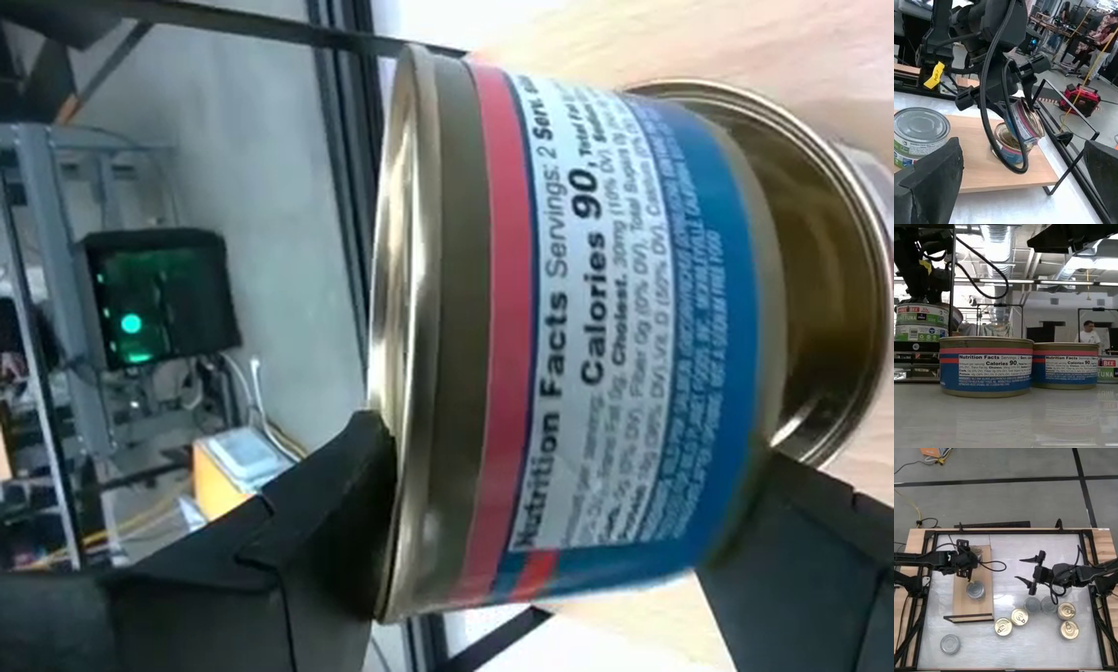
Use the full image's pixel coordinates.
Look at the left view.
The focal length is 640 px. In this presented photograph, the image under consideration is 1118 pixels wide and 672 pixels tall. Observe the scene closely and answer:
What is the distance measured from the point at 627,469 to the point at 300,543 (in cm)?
3.7

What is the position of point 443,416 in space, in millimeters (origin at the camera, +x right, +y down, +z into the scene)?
(0, 9, 68)

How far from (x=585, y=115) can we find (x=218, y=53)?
2581 mm

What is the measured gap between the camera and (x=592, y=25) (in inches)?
7.13

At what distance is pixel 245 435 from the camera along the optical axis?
95.43 inches

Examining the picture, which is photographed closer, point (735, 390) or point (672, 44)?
point (735, 390)

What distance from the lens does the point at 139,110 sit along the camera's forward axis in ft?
9.79

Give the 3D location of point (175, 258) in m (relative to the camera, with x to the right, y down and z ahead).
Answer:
(-1.004, -0.290, 2.380)

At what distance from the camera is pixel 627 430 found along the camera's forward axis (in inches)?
2.80

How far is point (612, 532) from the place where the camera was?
7.6 centimetres

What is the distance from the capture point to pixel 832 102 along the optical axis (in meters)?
0.14

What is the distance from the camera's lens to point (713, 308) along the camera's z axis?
72mm

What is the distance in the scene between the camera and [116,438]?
2.55 metres

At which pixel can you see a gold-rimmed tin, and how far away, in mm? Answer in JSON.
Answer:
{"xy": [624, 330], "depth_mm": 70}

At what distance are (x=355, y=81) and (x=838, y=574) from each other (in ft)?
1.01

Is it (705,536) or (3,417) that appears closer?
(705,536)

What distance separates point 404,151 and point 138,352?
253.8 centimetres

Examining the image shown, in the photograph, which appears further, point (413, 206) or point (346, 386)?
point (346, 386)
